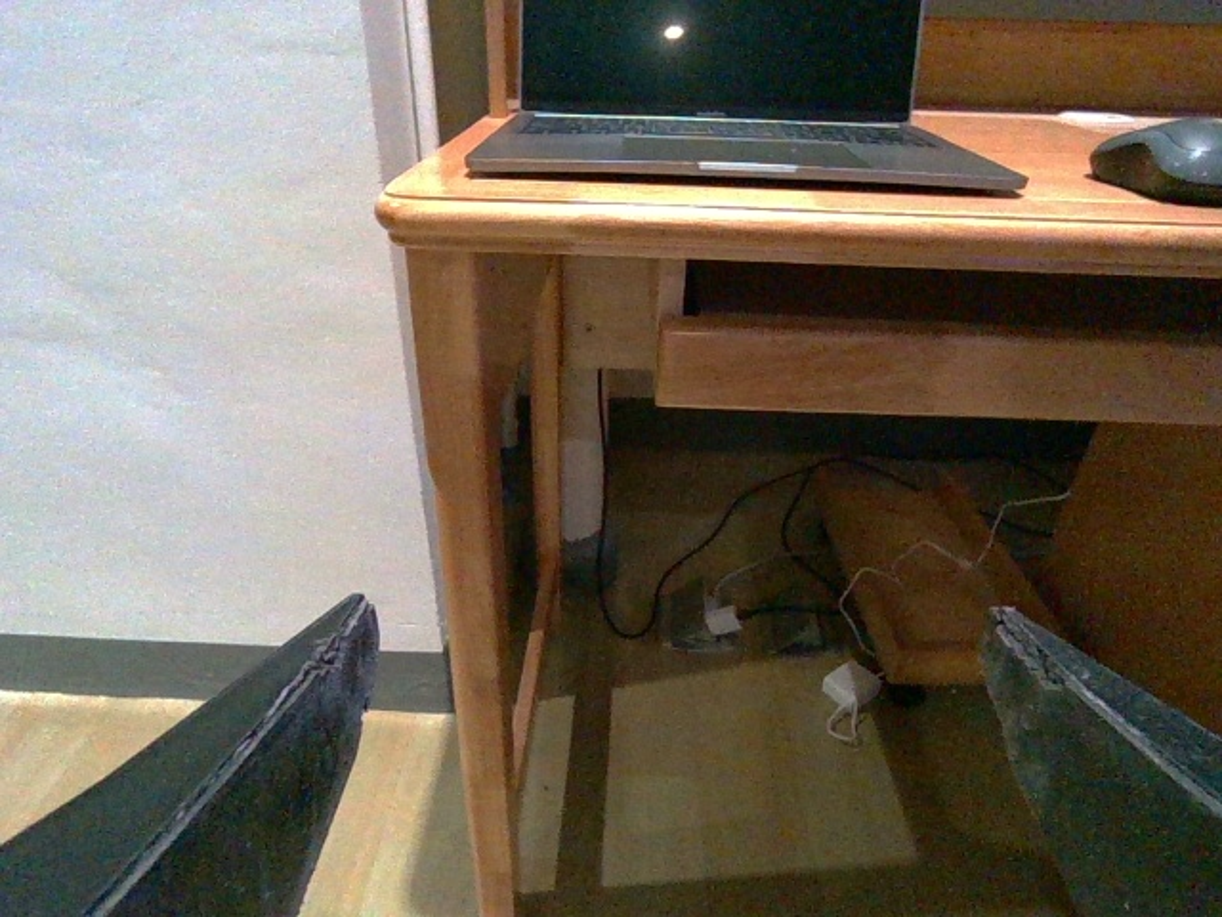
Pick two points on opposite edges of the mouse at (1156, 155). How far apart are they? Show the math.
Physical span ≈ 3.9 cm
Edge pixels: (1156, 125), (1156, 197)
Span in the image = 197 − 125 = 72 px
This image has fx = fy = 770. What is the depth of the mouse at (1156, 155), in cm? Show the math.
Distance = focal length × physical span ÷ span in the image = 770 × 3.9 ÷ 72 = 41.7 cm
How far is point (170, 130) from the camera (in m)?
0.62
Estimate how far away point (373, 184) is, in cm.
64.2
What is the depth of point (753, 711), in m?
1.01
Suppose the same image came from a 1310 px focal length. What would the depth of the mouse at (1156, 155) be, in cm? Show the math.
Distance = focal length × physical span ÷ span in the image = 1310 × 3.9 ÷ 72 = 71.0 cm
